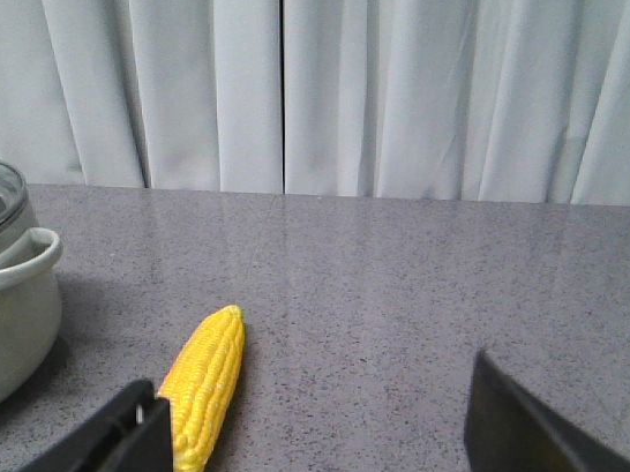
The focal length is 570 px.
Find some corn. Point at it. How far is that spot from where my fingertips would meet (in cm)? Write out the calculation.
Where the fingertips would meet: at (319, 416), depth ≈ 11.7 cm
Corn: at (199, 383), depth ≈ 37.4 cm
Ahead = object depth − fingertip depth = 37.4 − 11.7 = 25.7 cm
Right of the fingertips ≈ -7.2 cm
Down from the fingertips ≈ 4.9 cm
Total distance = √(ahead² + right² + down²) = √(25.7² + (-7.2)² + 4.9²) = 27.1 cm
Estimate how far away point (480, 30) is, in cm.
67.0
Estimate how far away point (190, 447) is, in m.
0.338
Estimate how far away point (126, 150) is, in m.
0.786
